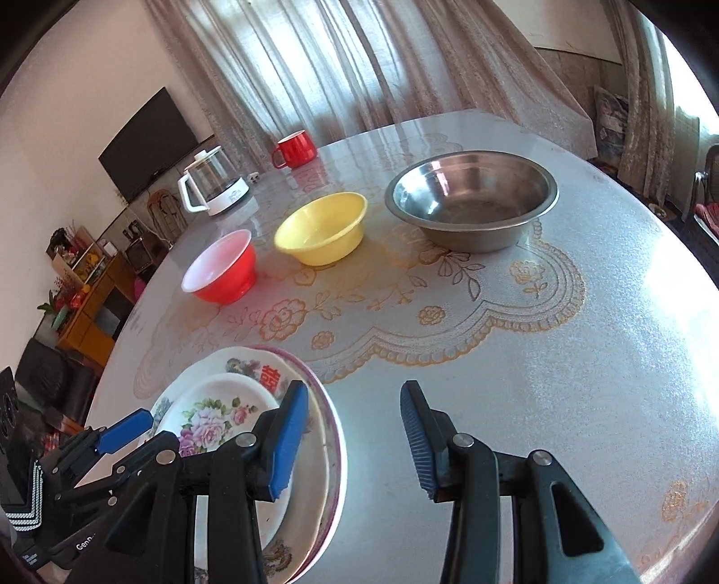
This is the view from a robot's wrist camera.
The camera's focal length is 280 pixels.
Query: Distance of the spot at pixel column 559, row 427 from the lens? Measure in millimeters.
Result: 122 millimeters
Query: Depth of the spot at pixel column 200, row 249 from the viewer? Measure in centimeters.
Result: 53.2 centimeters
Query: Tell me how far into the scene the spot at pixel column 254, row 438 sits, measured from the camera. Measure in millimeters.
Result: 76 millimeters
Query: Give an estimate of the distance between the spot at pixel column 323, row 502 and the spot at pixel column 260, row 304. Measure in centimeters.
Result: 23.6 centimeters
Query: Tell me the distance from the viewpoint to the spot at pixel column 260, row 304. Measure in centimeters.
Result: 30.5 centimeters
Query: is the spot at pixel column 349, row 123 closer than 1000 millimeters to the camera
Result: No
